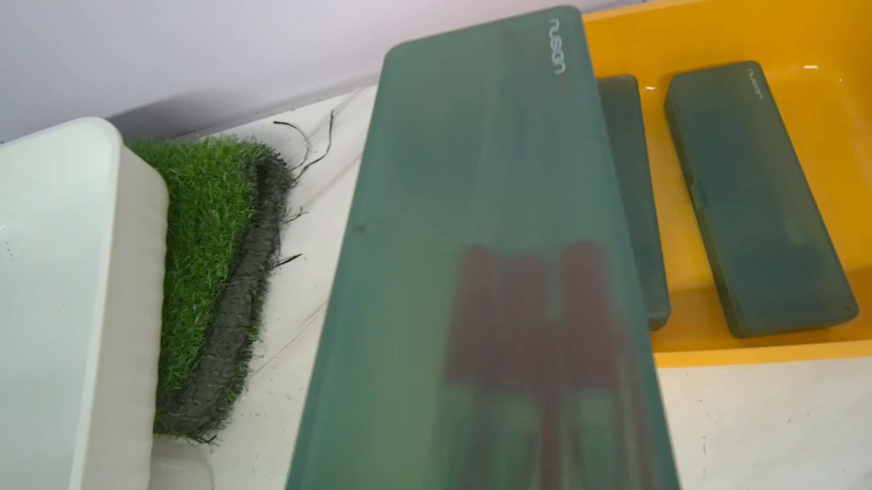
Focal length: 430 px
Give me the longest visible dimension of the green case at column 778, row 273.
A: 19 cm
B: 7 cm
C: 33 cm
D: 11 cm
A
